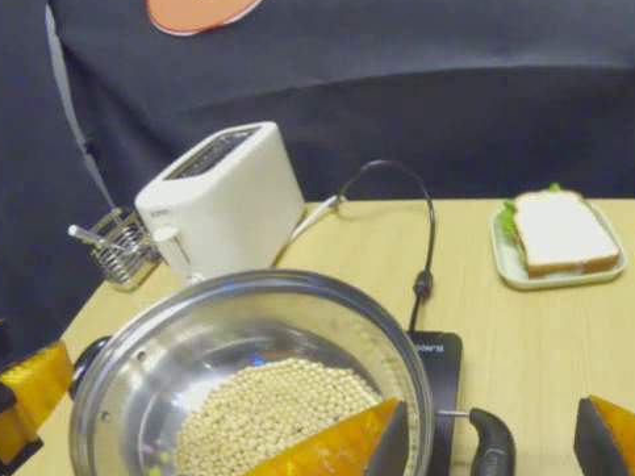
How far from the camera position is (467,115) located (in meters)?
0.608

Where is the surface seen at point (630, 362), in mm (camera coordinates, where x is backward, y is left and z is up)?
(-294, -276, -136)

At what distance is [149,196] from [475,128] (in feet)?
1.605

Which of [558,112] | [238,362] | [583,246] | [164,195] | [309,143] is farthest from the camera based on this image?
[309,143]

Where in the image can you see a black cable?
(423, 284)

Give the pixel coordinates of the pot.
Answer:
(196, 353)

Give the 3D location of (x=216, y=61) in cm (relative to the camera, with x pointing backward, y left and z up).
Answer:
(-67.3, 20.5, 33.4)

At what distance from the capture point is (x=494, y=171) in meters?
0.648

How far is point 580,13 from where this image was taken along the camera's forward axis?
44.7 centimetres

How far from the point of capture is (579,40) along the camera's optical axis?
0.469 meters

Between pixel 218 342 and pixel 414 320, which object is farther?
pixel 414 320

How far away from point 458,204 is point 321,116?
0.286 metres

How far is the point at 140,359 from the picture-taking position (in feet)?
1.001

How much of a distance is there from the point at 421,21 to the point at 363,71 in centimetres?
12.6

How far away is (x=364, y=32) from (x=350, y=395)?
0.563 meters

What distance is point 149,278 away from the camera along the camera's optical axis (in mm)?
609

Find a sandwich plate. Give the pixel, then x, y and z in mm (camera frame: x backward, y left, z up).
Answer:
(559, 236), at (-418, -268, 3)

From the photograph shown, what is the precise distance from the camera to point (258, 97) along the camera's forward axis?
0.701 meters

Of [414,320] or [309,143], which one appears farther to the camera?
[309,143]

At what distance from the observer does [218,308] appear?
322 millimetres
